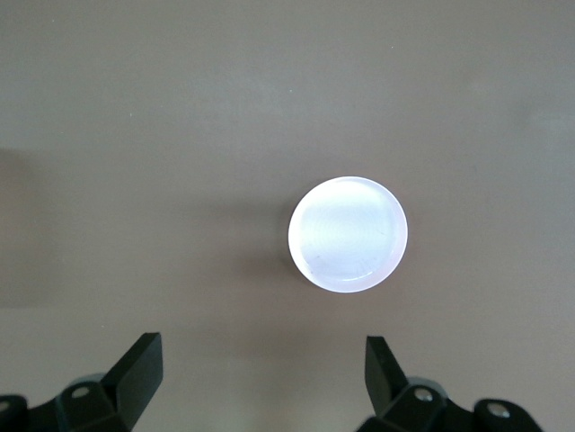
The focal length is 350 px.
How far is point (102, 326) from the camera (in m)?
0.581
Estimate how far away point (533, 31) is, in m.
0.509
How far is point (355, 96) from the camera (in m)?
0.521
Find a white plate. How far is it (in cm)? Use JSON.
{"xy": [348, 225], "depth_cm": 55.2}
